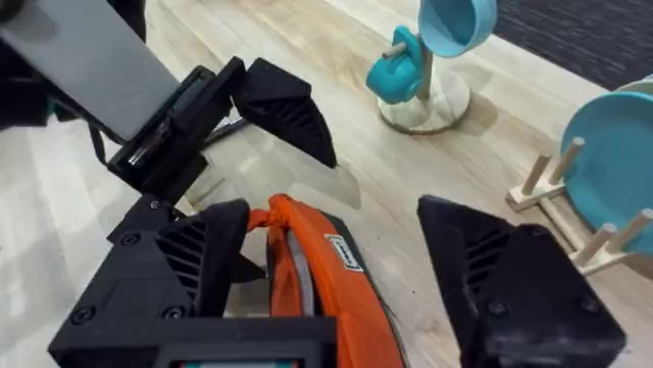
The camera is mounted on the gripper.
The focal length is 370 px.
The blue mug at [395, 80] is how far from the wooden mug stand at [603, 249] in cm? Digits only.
21.4
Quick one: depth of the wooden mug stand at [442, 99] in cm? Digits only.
40.4
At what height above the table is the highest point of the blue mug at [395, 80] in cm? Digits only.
9.8
